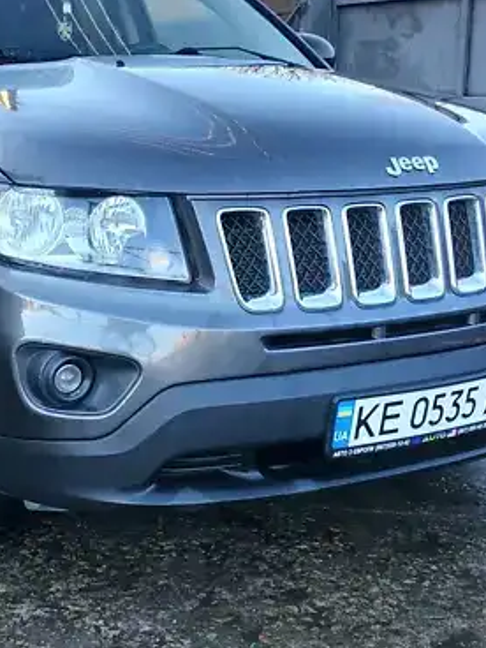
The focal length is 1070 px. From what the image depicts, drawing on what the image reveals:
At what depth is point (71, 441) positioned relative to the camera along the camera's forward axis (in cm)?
221

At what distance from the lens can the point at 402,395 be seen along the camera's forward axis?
241cm

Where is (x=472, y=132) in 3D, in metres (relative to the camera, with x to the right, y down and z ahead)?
(0.58, -0.49, 2.81)

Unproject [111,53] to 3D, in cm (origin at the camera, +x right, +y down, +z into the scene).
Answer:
(-39, -81, 319)

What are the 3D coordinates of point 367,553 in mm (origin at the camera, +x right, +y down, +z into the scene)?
(343, 642, 3053)

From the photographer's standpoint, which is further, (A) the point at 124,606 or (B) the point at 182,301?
(A) the point at 124,606

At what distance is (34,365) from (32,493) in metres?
0.30

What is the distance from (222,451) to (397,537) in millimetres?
1092

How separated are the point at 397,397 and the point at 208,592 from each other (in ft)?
2.57

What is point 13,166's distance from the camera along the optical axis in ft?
7.33

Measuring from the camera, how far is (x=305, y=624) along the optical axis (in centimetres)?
266

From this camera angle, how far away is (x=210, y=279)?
223 centimetres

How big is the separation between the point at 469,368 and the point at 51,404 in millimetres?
973

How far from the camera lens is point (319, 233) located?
2.36m

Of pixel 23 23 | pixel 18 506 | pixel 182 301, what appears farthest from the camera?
pixel 23 23

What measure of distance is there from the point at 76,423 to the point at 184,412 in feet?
0.74

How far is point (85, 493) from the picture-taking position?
224cm

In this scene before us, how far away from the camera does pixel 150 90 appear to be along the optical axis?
266 centimetres

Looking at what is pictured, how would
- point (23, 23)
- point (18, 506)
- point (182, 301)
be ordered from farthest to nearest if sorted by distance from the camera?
point (23, 23)
point (18, 506)
point (182, 301)

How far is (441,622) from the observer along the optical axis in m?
2.70

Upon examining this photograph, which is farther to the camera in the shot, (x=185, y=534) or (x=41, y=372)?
(x=185, y=534)

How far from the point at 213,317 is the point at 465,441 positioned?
79 centimetres

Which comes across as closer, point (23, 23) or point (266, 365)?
point (266, 365)
